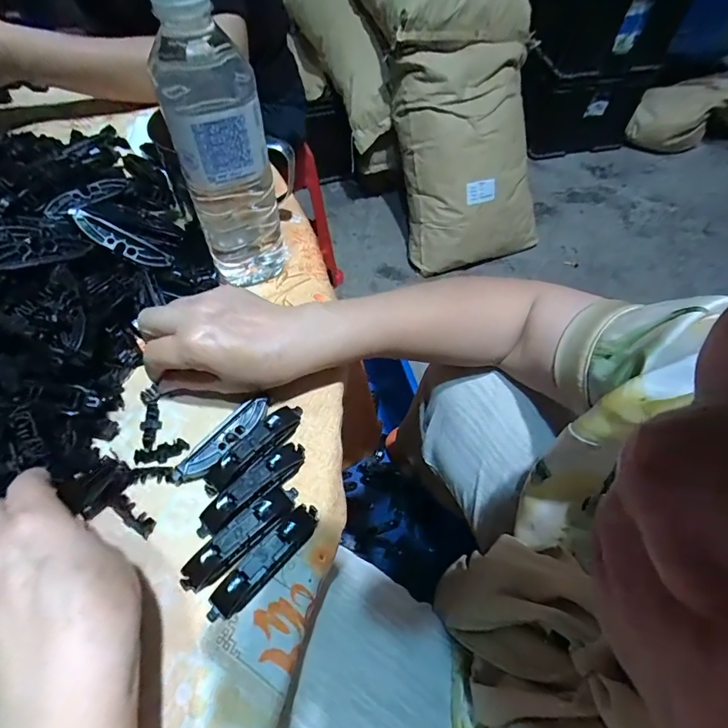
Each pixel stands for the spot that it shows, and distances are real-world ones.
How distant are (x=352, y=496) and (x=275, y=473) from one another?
2.762 feet

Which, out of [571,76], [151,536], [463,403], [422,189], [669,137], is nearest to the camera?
[151,536]

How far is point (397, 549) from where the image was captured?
101.2 cm

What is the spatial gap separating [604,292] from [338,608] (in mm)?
1700

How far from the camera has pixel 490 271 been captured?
1.55m

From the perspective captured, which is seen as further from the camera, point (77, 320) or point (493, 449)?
point (493, 449)

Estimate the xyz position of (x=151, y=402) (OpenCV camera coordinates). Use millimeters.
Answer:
(-157, 28, 321)

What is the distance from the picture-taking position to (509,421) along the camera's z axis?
0.39 metres

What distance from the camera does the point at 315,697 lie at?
28.4 centimetres

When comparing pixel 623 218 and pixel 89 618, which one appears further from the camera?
pixel 623 218

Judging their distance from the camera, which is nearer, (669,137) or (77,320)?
(77,320)

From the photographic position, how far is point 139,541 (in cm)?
27.2

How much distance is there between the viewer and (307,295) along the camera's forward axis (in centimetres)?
38.3

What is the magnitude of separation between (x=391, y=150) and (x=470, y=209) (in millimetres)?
377

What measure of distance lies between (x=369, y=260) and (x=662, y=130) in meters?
1.48

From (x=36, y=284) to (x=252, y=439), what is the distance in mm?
192

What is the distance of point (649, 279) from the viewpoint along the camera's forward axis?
1583 mm

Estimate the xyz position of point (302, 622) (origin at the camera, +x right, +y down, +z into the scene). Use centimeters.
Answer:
(-3.6, 15.2, 25.5)

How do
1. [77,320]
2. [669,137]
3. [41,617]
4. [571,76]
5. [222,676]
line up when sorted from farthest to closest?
[669,137]
[571,76]
[77,320]
[222,676]
[41,617]

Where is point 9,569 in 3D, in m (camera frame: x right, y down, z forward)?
(-0.150, 0.087, 0.184)

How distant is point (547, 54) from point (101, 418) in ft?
5.85

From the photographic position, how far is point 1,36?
1.411 feet

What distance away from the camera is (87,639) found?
0.18 metres
